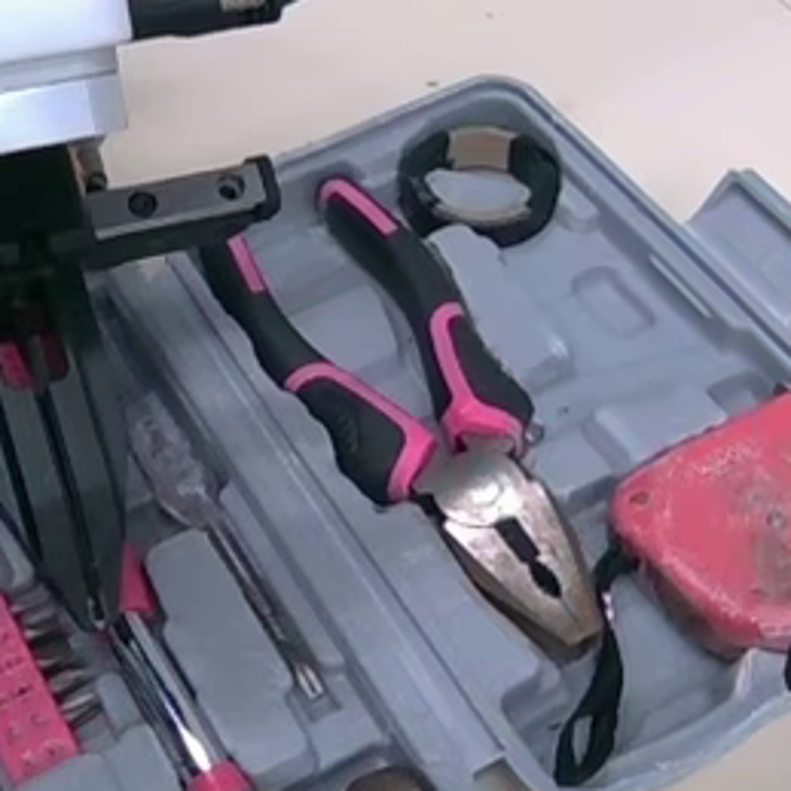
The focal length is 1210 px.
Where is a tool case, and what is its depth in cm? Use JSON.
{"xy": [639, 325], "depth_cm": 30.2}
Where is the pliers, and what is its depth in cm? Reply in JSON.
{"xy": [496, 514], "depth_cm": 27.2}
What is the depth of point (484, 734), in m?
0.25
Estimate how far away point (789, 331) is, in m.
0.29
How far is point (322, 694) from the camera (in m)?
0.26
